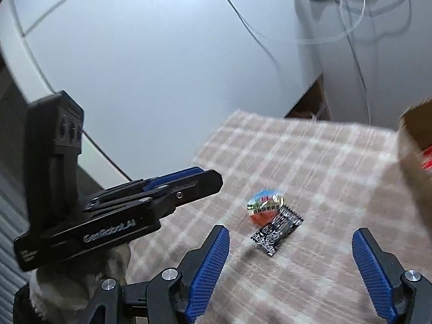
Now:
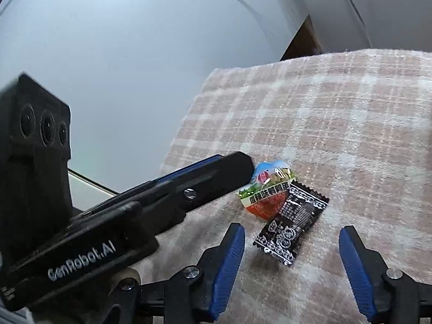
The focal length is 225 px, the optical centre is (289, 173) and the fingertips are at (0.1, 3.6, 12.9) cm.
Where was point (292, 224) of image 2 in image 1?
[278, 230]
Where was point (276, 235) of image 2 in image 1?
[266, 235]
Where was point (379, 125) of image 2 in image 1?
[344, 179]
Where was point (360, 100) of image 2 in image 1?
[337, 162]
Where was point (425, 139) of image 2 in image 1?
[372, 192]
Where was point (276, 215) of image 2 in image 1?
[268, 223]
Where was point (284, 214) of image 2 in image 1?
[274, 223]
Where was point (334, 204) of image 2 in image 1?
[306, 223]
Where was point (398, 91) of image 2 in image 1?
[363, 159]
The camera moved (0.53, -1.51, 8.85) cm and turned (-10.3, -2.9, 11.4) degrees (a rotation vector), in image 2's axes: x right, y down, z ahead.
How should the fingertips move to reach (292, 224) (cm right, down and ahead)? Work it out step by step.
In image 1: (278, 230)
Lens distortion: small
Corrected for the turn = (278, 230) rotated by (10.3, 2.9, -11.4) degrees = (297, 189)
Disparity in y = 189 - 224 = -35 px
Pixels from centre = 189 - 173 = 16 px
Depth = (focal length × move down - pixels from centre × move ahead) / disparity = (225 × (-1.51) - 16 × 8.85) / (-35) = (-339.75 - 141.6) / (-35) = -481.35 / (-35) = 13.8 cm
Right of the camera = (x - centre x) × depth / focal length = (292 - 289) × 13.8 / 225 = 0.2 cm
Down from the camera = (y - centre y) × depth / focal length = (224 - 173) × 13.8 / 225 = 3.1 cm
Offset = (right, down, depth) - fingertips = (0.2, 3.1, 13.8) - (0.1, 3.6, 12.9) = (0.1, -0.5, 0.9) cm
Would the fingertips close on that exact spot? maybe
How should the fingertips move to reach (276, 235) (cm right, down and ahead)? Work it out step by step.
In image 1: (266, 235)
Lens distortion: small
Corrected for the turn = (266, 235) rotated by (10.3, 2.9, -11.4) degrees = (286, 195)
Disparity in y = 195 - 235 = -40 px
Pixels from centre = 195 - 173 = 22 px
Depth = (focal length × move down - pixels from centre × move ahead) / disparity = (225 × (-1.51) - 22 × 8.85) / (-40) = (-339.75 - 194.7) / (-40) = -534.45 / (-40) = 13.4 cm
Right of the camera = (x - centre x) × depth / focal length = (276 - 289) × 13.4 / 225 = -0.8 cm
Down from the camera = (y - centre y) × depth / focal length = (235 - 173) × 13.4 / 225 = 3.7 cm
Offset = (right, down, depth) - fingertips = (-0.8, 3.7, 13.4) - (0.1, 3.6, 12.9) = (-0.9, 0.1, 0.5) cm
Would the fingertips close on that exact spot? yes
